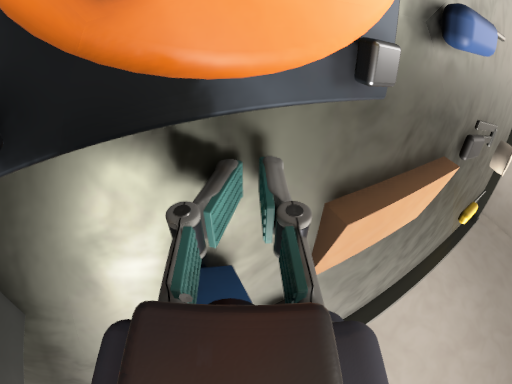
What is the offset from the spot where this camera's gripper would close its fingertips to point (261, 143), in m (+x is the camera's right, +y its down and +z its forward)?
(0.010, -0.026, 0.007)

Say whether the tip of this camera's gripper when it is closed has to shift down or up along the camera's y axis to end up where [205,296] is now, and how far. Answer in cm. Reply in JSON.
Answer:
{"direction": "down", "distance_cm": 7.3}

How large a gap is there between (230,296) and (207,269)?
0.093 ft

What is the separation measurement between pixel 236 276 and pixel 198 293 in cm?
3.6

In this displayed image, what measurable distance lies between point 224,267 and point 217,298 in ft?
0.105

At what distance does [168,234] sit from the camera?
150 millimetres

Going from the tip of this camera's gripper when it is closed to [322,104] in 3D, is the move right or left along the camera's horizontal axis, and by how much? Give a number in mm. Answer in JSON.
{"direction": "right", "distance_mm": 48}

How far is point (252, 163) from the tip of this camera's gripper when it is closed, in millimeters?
20

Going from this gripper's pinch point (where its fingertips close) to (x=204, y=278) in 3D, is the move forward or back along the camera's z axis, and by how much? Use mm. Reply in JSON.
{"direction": "forward", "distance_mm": 37}

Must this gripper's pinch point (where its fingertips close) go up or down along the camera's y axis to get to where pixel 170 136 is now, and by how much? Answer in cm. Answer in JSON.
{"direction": "up", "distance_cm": 2.6}

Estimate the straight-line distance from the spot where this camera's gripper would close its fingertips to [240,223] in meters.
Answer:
0.044

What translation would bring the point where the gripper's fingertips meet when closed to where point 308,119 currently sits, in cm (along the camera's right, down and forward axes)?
(3.9, -4.3, 1.2)

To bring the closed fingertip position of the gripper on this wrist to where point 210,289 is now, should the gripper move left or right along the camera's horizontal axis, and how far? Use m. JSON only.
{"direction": "left", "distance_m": 0.025}

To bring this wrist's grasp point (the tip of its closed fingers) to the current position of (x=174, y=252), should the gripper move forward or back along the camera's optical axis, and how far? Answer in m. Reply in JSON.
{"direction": "back", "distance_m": 0.051}

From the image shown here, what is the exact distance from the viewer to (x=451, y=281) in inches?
109.09

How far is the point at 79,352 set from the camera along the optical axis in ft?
0.588

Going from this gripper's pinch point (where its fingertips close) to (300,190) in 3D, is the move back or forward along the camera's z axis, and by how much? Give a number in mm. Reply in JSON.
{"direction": "forward", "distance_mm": 46}

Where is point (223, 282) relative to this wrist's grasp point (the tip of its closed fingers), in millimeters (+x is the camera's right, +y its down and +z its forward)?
(-17, 68, 40)

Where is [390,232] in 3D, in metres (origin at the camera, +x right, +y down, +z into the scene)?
(0.195, 0.059, 0.326)

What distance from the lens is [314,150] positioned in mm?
166
